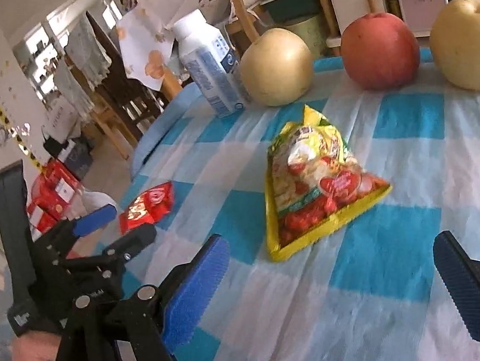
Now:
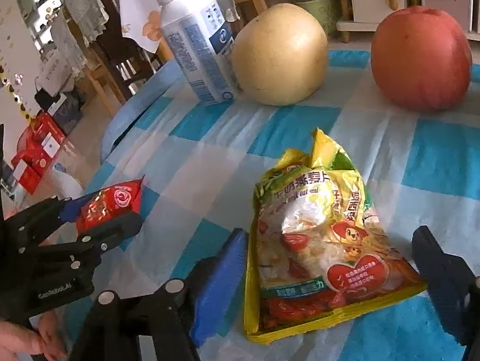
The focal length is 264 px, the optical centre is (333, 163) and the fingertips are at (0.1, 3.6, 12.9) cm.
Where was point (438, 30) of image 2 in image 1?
[384, 27]
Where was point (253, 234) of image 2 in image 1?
[269, 178]
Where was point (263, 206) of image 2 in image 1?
[275, 156]
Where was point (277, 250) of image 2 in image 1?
[286, 179]
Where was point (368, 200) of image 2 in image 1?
[346, 146]
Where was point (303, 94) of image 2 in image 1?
[298, 93]
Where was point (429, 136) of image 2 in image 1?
[391, 105]
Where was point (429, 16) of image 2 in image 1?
[377, 18]
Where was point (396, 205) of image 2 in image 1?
[369, 150]
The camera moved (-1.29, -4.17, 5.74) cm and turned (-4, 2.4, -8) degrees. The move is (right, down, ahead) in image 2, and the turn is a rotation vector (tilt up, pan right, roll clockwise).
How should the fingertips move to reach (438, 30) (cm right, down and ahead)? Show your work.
Same point in image 1: (384, 27)
Lens distortion: too large to triangulate
Estimated depth ≈ 13.6 cm
Right of the camera ≈ 6.3 cm
Down from the camera ≈ -8.0 cm
From the fingertips = (right, down, depth) − fingertips = (6.3, -8.0, 13.6) − (0.1, 3.6, 12.9) = (6.2, -11.6, 0.7) cm
Between the fingers? no
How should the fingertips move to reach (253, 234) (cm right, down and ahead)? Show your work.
Same point in image 1: (269, 178)
Lens distortion: small
Without the rotation = (269, 178) rotated by (4, -2.4, 8) degrees = (257, 150)
Parallax in y = 150 − 234 = -84 px
Pixels from centre = 150 − 163 = -13 px
Depth = (focal length × move down − pixels from centre × move ahead) / parallax = (264 × (-4.17) − (-13) × 5.74) / (-84) = (-1100.88 − (-74.62)) / (-84) = -1026.26 / (-84) = 12.2 cm
Right of the camera ≈ -4.0 cm
Down from the camera ≈ 3.5 cm
From the fingertips = (right, down, depth) − fingertips = (-4.0, 3.5, 12.2) − (0.1, 3.6, 12.9) = (-4.1, -0.1, -0.7) cm
Between the fingers? maybe
